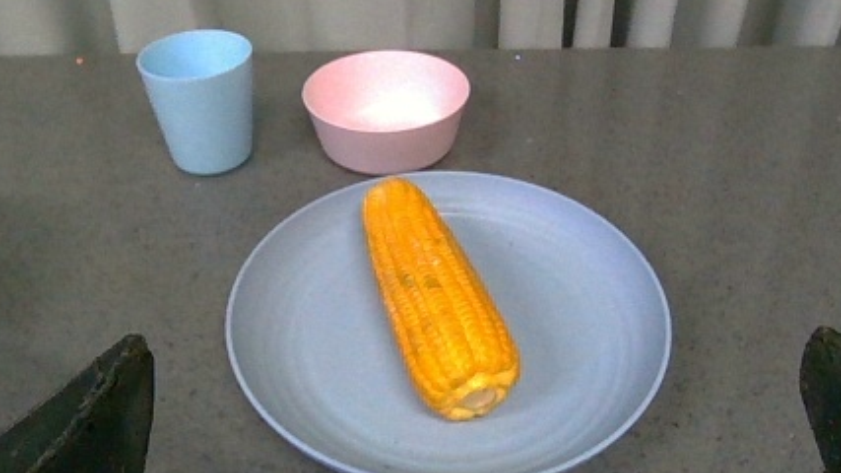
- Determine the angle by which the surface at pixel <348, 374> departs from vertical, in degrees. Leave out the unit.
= 89
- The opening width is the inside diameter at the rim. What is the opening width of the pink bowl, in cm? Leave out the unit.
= 11.5
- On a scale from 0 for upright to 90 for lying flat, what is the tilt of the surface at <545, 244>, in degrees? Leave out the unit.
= 56
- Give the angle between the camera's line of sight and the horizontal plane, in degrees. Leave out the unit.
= 38
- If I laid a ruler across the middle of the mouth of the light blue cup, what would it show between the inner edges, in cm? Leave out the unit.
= 7.0
